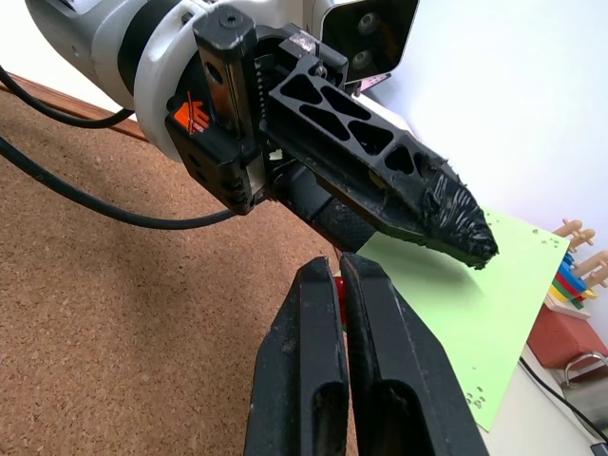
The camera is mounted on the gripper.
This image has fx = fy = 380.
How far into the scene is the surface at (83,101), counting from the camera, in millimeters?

268 mm.

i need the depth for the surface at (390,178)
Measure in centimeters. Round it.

10 cm.

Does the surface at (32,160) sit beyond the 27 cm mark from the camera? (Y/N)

N.

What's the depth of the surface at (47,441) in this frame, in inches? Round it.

5 in.

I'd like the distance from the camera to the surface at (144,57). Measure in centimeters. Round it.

11 cm.

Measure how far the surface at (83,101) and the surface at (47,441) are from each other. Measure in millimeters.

226 mm.

